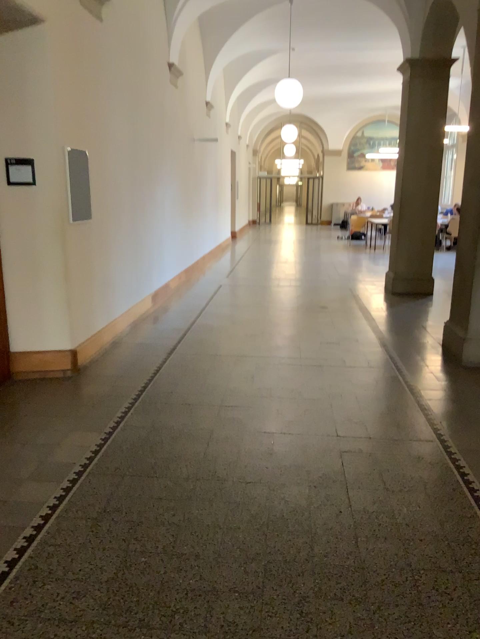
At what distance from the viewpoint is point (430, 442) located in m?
3.34

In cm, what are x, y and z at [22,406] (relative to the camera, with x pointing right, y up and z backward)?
(-155, -68, -382)

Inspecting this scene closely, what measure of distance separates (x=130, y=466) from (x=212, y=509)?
2.08 ft

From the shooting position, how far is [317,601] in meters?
2.03

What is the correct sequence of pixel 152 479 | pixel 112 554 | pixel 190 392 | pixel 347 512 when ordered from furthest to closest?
pixel 190 392 → pixel 152 479 → pixel 347 512 → pixel 112 554

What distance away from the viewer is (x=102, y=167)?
195 inches

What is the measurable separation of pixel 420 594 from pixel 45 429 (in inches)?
96.2

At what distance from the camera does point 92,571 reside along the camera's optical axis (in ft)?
7.14

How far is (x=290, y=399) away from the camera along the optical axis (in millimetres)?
4031

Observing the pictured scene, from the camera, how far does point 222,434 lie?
3.44 meters

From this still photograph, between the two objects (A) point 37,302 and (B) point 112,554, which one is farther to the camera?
(A) point 37,302

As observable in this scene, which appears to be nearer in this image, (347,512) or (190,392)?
(347,512)

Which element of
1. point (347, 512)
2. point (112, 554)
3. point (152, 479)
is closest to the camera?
point (112, 554)

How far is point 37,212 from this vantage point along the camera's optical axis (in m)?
4.15

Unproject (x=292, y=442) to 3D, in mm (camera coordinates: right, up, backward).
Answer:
(337, -815, -3350)

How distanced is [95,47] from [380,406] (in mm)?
3881

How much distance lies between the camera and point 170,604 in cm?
201

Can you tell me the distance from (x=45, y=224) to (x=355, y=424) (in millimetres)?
2773

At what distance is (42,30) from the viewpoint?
12.7 feet

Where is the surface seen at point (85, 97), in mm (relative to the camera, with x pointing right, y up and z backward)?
(-1338, 1871, -4625)

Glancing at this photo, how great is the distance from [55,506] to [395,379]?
2.90 m

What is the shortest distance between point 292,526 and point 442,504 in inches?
31.1
